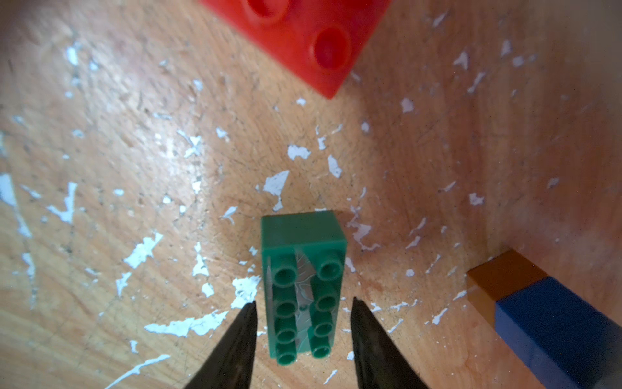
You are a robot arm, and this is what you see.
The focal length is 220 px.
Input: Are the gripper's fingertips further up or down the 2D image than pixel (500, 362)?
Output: up
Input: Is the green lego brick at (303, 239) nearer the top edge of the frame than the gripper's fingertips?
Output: yes
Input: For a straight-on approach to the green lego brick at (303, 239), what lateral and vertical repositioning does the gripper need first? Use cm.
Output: left by 0.1 centimetres, up by 3.6 centimetres
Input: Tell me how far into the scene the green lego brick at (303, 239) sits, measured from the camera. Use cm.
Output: 8.1 centimetres
